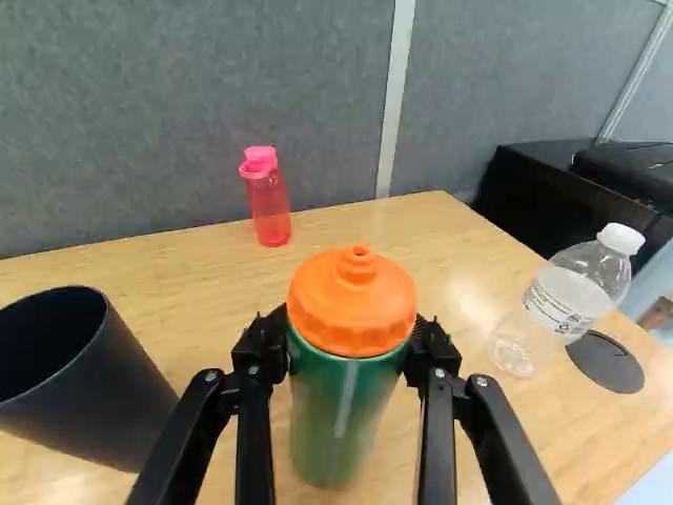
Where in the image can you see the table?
(194, 283)

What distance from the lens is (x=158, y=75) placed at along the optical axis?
0.391 metres

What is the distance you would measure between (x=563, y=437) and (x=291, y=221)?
0.533 metres

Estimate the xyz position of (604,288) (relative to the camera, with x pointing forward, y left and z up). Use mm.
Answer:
(204, -216, -22)

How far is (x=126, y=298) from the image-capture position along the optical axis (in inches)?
15.16

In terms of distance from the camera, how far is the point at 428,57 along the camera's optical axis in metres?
0.513

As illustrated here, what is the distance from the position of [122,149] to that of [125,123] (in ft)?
0.151

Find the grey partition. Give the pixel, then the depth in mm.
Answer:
(209,117), 447 mm

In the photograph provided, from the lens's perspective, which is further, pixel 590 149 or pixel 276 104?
pixel 590 149

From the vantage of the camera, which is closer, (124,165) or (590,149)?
(124,165)

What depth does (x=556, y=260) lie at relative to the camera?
233 mm

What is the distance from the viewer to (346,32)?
0.442 m

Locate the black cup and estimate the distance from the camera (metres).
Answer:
(78,390), 0.130 metres

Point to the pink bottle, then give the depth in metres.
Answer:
[269,209], 0.424 metres

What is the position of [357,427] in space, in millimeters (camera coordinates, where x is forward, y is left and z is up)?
(153, -7, -101)

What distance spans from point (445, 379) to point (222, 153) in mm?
540

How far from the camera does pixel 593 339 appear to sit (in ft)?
1.115

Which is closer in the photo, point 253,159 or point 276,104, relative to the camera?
point 253,159

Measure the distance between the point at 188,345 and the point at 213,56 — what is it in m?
0.449

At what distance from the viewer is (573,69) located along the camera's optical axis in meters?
0.647

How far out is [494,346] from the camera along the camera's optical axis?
0.310 m

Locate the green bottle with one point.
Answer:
[333,405]

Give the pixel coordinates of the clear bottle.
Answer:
[563,301]
